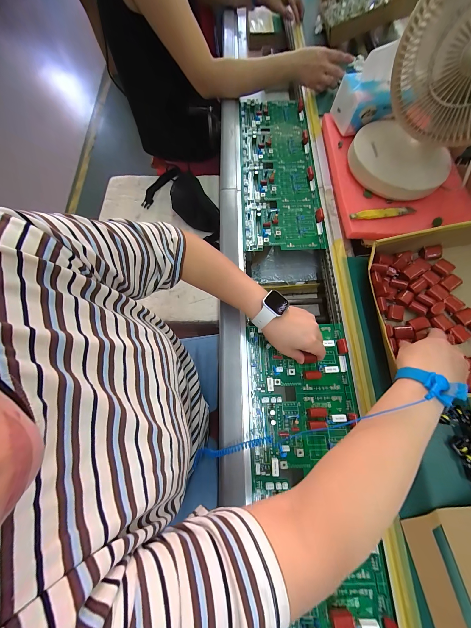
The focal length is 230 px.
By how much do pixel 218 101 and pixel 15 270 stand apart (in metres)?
0.698

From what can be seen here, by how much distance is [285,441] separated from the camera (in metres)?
0.356

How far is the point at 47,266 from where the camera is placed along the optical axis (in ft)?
0.665

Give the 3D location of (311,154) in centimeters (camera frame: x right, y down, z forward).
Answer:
(18.4, -38.7, 54.7)

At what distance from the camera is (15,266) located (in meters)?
0.187

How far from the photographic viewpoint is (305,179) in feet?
1.729

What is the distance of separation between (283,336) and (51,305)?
0.897 feet

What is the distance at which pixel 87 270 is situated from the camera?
24.1 centimetres

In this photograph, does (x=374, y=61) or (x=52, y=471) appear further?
(x=374, y=61)

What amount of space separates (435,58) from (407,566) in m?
0.709

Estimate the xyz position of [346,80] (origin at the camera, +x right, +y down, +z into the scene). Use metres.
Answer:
(0.233, -0.487, 0.470)

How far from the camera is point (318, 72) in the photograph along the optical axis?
588 mm

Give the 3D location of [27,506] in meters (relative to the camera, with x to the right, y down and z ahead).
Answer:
(-0.137, 0.127, 0.148)

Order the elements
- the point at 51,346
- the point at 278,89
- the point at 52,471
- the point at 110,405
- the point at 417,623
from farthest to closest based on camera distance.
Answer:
the point at 278,89 > the point at 417,623 > the point at 110,405 > the point at 51,346 > the point at 52,471

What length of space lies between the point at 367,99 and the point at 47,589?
752 mm

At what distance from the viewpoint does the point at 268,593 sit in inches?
6.81

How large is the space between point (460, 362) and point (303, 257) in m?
0.348

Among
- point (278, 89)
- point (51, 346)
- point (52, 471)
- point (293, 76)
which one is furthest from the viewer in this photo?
point (278, 89)

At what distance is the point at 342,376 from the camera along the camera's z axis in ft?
1.272

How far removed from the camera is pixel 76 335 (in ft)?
0.684

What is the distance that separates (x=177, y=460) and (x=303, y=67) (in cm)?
88.4

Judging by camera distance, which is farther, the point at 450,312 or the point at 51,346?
the point at 450,312

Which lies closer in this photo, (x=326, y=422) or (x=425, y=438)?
(x=425, y=438)
